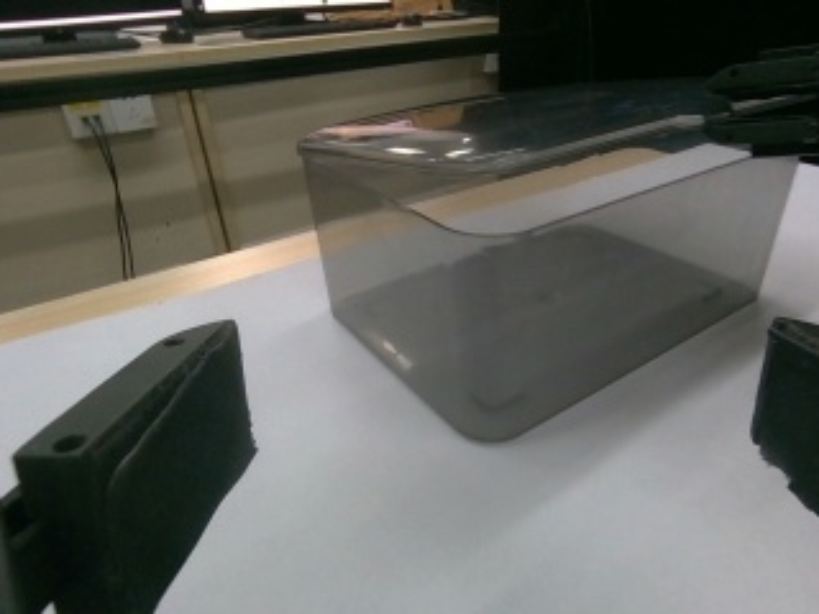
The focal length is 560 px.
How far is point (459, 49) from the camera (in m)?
1.266
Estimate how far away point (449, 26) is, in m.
1.455
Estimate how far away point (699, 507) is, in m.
0.209
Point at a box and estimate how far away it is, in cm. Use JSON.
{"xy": [546, 226], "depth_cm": 19.7}
